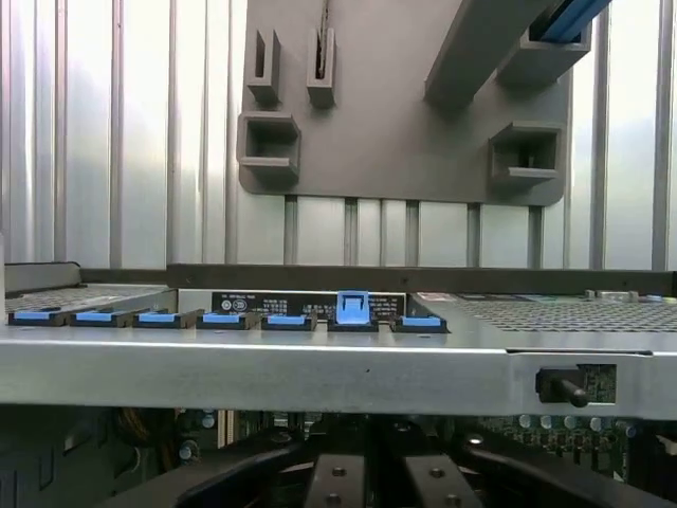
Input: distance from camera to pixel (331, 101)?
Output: Around 26.1 cm
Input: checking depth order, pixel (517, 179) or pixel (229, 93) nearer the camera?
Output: Pixel (517, 179)
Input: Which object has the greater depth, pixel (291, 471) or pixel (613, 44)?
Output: Pixel (613, 44)
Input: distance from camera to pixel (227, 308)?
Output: Around 25.9 cm
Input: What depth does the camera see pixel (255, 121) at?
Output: Around 23.4 cm
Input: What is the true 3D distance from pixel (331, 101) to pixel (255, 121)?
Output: Around 5.5 cm
